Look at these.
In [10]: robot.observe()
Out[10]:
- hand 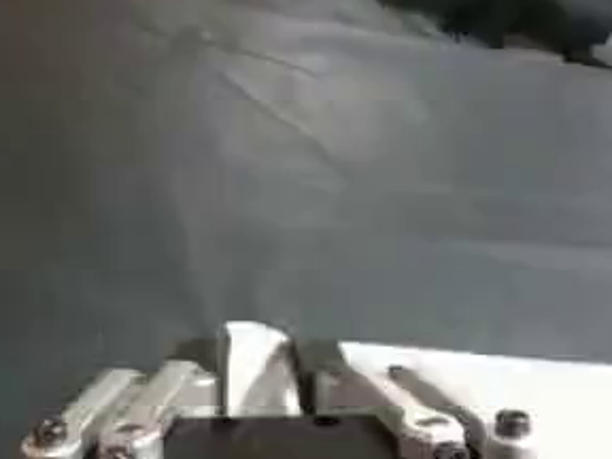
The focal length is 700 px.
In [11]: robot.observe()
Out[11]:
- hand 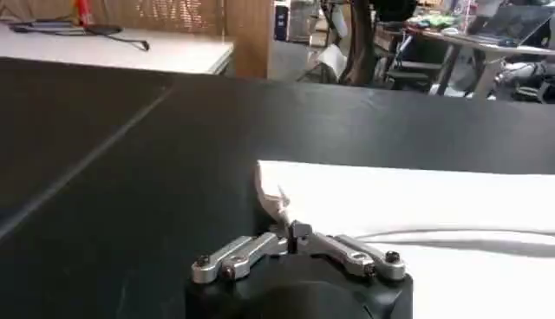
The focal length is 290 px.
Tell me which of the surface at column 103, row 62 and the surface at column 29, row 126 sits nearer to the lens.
surface at column 29, row 126
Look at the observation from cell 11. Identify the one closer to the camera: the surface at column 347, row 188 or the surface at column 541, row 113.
surface at column 347, row 188
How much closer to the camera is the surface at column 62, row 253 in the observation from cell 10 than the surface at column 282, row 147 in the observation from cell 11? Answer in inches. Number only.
5.1
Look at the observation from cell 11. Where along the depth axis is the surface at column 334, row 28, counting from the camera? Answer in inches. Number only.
138.8
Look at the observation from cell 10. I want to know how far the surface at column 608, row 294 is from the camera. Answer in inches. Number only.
11.1
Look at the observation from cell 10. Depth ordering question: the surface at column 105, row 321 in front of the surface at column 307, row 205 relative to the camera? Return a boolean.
true
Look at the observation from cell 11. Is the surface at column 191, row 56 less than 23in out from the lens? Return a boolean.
false
